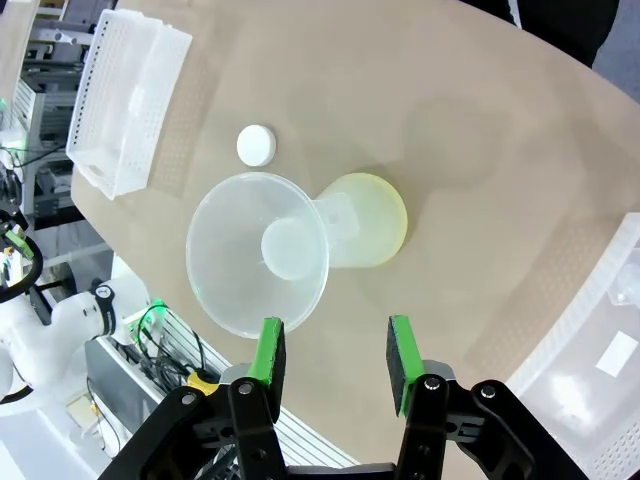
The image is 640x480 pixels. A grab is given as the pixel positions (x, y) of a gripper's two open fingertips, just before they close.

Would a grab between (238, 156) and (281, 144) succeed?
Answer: Yes

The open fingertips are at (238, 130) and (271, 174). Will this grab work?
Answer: Yes

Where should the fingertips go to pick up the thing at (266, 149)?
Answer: [[256, 175], [261, 117]]

